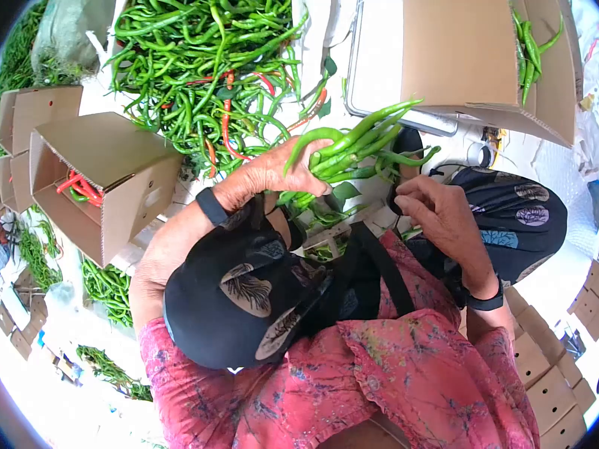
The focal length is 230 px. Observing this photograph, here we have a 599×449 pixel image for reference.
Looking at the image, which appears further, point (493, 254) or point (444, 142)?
point (444, 142)

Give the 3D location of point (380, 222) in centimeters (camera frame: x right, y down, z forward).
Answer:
(23.4, -0.5, 64.4)

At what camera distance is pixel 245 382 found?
0.209 m

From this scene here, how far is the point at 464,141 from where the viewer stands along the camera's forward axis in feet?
1.736

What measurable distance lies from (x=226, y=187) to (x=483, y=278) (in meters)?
0.334

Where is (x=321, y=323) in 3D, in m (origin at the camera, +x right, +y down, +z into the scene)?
(0.028, 0.137, 0.298)

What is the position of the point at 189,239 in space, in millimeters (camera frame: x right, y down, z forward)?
(-129, 19, 250)

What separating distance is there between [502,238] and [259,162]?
0.358 meters

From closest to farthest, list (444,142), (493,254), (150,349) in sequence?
(150,349) < (493,254) < (444,142)

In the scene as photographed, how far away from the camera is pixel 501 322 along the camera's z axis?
21.0 cm

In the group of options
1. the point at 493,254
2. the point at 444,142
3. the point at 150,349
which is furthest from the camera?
the point at 444,142

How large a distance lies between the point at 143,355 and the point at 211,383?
0.088 m

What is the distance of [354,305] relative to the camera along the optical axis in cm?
31.2

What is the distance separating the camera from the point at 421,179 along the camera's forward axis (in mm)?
247

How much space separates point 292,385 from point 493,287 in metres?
0.260

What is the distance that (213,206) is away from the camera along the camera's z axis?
0.264 m

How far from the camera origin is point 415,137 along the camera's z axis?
53.3cm

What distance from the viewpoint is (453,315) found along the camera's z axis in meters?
0.305

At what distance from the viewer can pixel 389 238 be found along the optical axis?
0.404 meters

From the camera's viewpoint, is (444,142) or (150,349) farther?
(444,142)

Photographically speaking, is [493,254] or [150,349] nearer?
[150,349]

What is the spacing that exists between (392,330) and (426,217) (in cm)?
13.8

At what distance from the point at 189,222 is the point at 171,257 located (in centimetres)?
4.8
